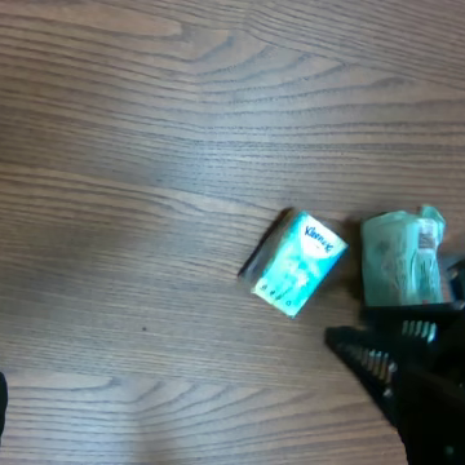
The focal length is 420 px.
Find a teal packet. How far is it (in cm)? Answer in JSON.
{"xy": [300, 251], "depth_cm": 32.4}
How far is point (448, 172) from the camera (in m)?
0.366
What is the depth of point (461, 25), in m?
0.343
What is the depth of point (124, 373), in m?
0.350
